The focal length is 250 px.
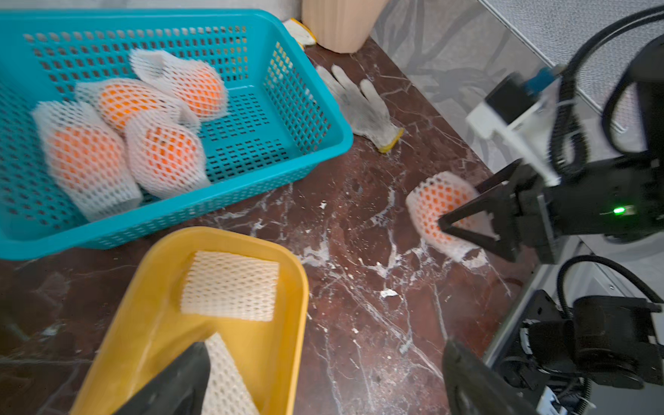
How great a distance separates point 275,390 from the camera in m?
0.256

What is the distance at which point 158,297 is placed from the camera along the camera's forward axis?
0.863 feet

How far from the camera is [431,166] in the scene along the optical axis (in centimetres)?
53.0

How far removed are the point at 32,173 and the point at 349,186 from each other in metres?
0.379

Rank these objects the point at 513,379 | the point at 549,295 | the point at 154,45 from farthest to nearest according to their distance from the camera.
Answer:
the point at 549,295 > the point at 513,379 > the point at 154,45

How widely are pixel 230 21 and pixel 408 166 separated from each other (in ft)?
1.227

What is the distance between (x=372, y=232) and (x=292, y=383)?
238mm

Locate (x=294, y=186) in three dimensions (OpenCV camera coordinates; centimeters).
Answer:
(-6.0, -3.1, 39.9)

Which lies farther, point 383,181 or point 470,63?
point 470,63

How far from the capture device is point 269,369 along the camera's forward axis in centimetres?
27.8

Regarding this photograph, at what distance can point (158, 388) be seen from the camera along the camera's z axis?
6.9cm

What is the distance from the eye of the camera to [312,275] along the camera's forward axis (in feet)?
1.141

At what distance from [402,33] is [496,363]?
72.3 centimetres

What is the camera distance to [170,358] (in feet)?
0.838

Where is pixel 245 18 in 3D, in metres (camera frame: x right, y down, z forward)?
(-0.129, -0.262, 0.375)

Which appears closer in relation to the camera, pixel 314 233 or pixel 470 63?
pixel 314 233

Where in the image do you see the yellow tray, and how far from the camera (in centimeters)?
(140,318), 23.6 centimeters

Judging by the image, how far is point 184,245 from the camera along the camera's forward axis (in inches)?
10.57
